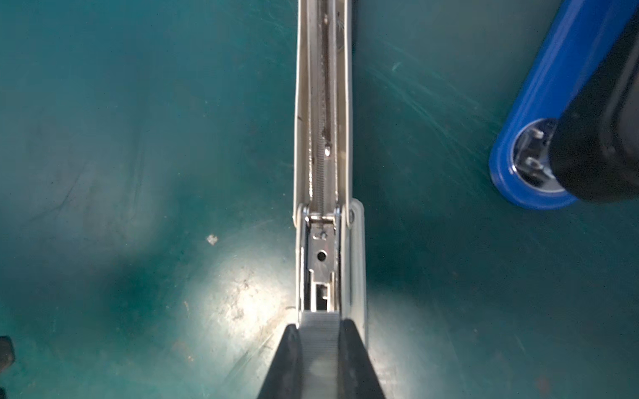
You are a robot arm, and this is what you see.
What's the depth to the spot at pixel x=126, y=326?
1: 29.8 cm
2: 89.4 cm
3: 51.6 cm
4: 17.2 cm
4
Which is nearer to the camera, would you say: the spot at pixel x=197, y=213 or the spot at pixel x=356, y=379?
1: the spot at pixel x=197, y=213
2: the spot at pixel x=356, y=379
2
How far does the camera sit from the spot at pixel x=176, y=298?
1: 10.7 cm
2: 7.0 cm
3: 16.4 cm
3
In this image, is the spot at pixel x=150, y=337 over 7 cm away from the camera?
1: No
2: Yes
2
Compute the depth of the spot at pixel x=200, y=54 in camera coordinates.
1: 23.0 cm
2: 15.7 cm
2
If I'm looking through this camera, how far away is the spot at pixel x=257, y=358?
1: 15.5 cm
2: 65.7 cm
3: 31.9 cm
1
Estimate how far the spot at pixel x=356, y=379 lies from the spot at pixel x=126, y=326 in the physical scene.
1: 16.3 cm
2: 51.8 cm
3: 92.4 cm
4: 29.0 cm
1
